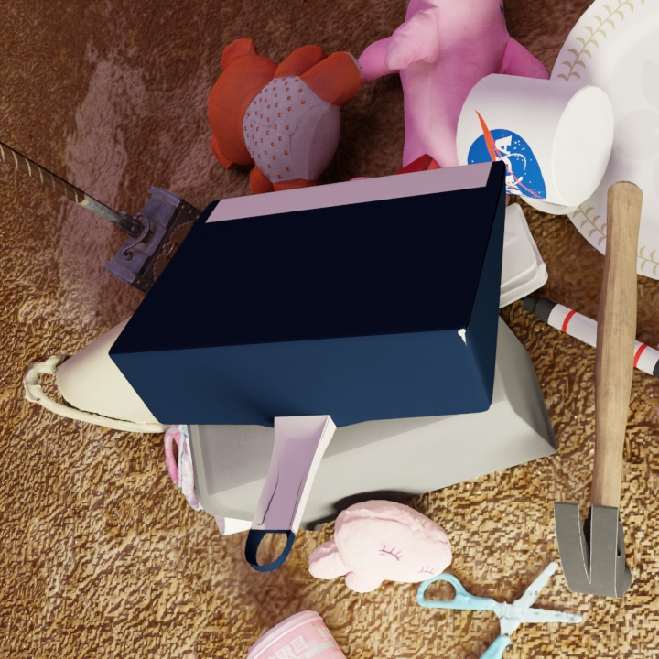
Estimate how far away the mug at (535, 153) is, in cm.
67.6
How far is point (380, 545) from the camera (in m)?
0.63
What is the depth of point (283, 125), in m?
0.75
